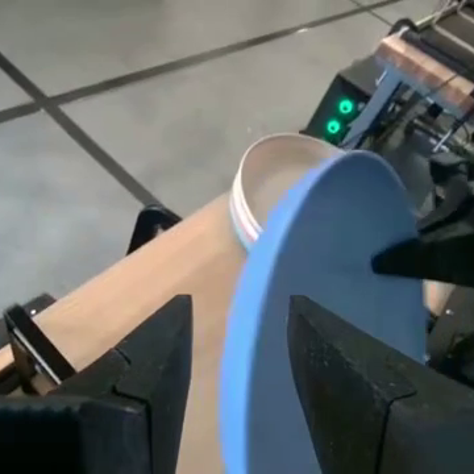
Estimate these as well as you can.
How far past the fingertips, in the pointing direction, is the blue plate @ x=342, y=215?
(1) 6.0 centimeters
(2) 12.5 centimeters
2
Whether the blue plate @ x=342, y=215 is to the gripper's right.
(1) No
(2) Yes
2
